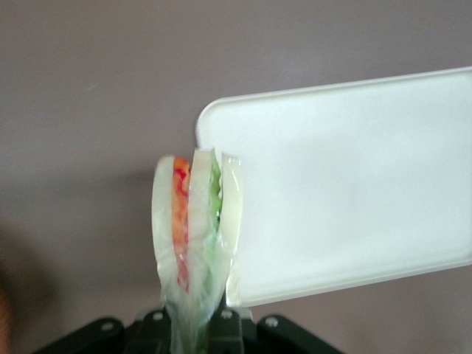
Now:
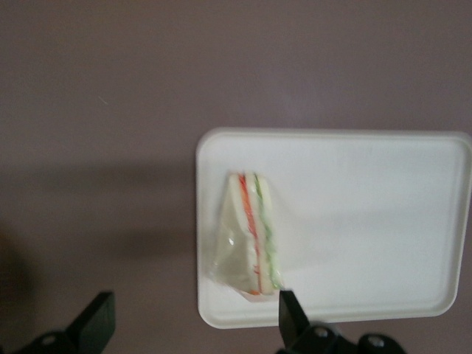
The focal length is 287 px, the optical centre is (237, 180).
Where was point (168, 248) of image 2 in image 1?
hidden
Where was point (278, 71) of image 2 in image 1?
[269, 29]
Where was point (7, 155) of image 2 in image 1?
[7, 160]
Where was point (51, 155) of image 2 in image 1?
[51, 153]
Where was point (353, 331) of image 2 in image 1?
[385, 290]
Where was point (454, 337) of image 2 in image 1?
out of view
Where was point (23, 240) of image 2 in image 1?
[38, 242]
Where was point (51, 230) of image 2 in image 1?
[64, 229]
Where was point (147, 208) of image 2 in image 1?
hidden
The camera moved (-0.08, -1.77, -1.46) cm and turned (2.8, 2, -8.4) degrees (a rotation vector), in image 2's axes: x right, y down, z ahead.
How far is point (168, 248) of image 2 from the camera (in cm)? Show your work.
In image 1: hidden, so can't triangulate
Depth: about 37.2 cm
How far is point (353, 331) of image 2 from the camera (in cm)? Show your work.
In image 1: (385, 290)
Lens distortion: small
With the camera's turn undone = (385, 290) rotated by (-2.8, -2, 8.4) degrees = (357, 324)
Shift in y = 324 - 331 = -7 px, too small to triangulate
Depth: about 41.9 cm
